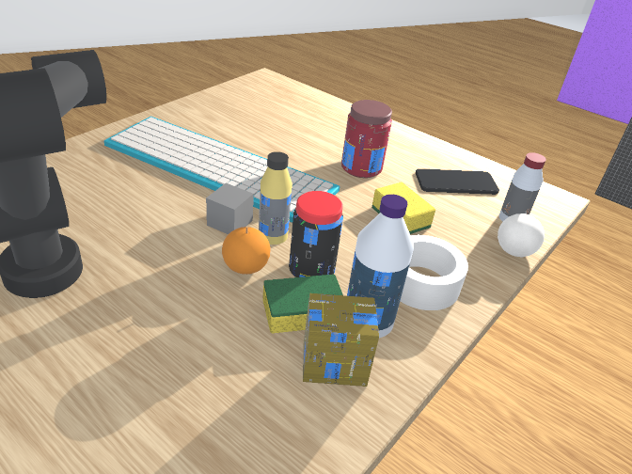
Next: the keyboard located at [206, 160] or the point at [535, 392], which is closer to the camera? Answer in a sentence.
The keyboard located at [206, 160] is closest.

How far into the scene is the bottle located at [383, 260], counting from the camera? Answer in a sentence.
The camera is 657 mm from the bottle located at [383, 260].

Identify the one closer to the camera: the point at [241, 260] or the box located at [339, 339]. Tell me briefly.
the box located at [339, 339]

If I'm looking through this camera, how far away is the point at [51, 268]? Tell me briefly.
730 mm or so.

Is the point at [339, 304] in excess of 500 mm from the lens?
yep

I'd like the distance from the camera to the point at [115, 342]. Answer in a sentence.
It's about 688 mm away.

